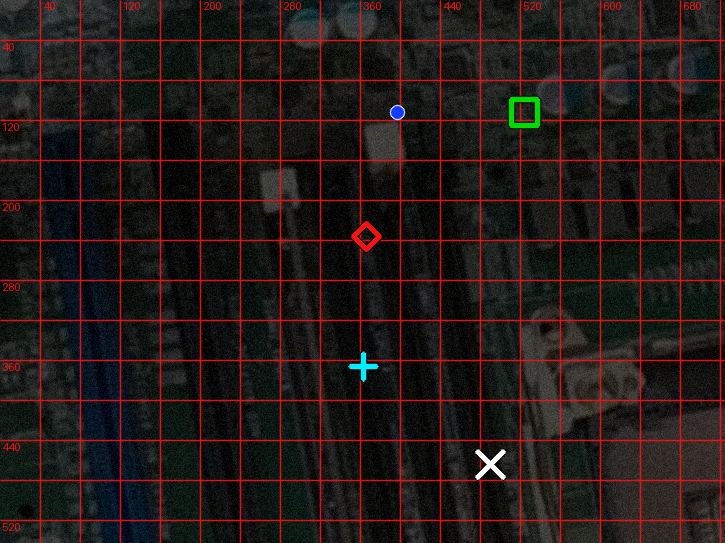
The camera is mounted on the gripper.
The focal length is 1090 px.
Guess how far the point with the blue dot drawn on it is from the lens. 212 mm
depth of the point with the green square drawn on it 222 mm
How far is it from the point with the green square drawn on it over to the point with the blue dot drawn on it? 28 mm
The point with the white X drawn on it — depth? 212 mm
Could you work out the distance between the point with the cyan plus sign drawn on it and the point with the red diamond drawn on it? 26 mm
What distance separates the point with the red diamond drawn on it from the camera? 216 mm
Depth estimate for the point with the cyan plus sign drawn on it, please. 212 mm
